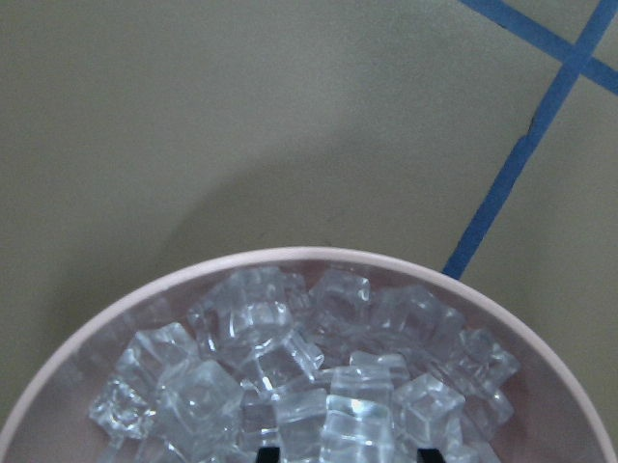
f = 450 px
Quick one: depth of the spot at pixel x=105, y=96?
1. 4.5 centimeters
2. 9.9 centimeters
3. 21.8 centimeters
3
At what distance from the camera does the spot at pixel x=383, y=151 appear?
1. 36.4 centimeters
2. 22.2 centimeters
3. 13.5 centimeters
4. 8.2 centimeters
2
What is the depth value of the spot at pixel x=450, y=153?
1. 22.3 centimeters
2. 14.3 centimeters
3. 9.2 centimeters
1
